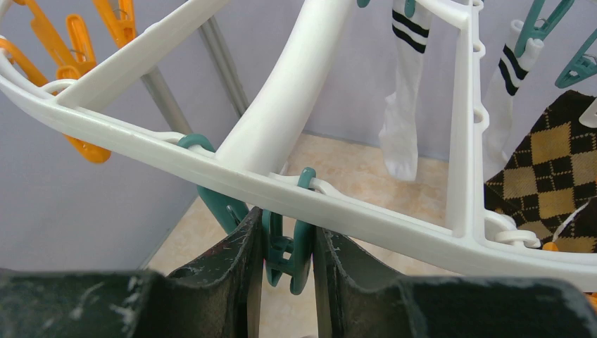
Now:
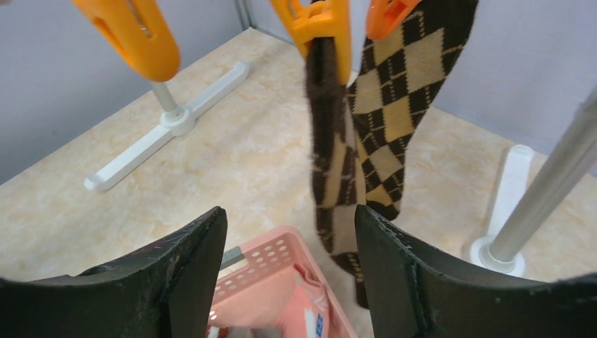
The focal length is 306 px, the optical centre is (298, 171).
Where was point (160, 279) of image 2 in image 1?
on the gripper
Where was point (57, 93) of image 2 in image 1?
[99, 250]
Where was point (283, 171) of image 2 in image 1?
hidden
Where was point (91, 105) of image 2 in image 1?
[130, 248]
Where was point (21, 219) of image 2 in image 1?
out of view
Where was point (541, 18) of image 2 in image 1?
[545, 94]
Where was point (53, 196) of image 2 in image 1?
out of view
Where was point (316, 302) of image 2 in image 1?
out of view
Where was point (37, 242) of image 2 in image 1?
out of view
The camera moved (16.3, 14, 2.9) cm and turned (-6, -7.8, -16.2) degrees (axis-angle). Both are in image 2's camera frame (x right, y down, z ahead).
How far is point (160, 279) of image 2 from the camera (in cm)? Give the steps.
In image 1: it moves with the camera, so can't triangulate
Estimated depth ≈ 7.6 cm
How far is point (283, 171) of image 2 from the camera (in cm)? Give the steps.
In image 1: hidden, so can't triangulate
Estimated depth ≈ 48.6 cm
